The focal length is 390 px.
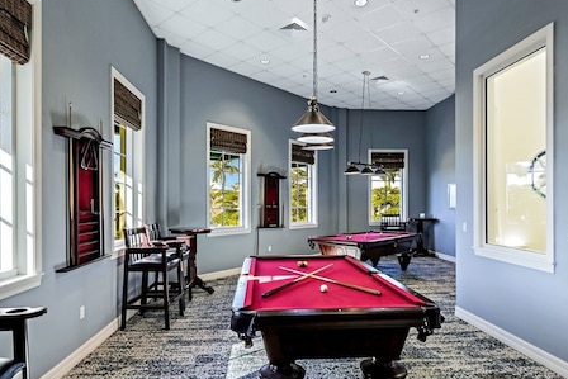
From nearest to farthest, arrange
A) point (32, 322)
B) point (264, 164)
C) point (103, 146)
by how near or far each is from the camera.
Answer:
point (32, 322) → point (103, 146) → point (264, 164)

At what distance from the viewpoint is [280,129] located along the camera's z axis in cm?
797

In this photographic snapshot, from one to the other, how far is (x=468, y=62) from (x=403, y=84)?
3.51 metres

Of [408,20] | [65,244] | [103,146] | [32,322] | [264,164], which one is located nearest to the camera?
[32,322]

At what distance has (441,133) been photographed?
8864mm

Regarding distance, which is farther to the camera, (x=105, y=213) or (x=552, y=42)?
(x=105, y=213)

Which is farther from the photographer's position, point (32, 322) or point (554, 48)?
point (554, 48)

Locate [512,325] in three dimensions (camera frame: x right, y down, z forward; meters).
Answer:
(2.03, 1.21, 3.40)

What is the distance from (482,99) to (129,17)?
12.8ft

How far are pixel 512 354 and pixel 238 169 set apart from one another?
510 cm

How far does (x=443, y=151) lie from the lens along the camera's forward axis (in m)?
8.80

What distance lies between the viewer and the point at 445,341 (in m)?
3.53

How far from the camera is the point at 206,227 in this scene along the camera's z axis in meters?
6.45

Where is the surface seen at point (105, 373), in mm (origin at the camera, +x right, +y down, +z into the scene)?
(-1341, 1385, 2852)

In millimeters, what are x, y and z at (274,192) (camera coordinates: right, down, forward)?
(-192, 63, 7688)

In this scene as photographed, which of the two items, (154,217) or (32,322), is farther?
(154,217)

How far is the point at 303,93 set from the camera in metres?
8.33

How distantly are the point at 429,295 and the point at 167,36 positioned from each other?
507cm

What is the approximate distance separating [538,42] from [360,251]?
3.24 metres

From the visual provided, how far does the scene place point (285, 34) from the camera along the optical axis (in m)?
5.44

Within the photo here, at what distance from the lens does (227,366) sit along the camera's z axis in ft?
9.74

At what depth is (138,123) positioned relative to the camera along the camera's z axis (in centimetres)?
482

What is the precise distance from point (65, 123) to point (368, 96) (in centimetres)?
659
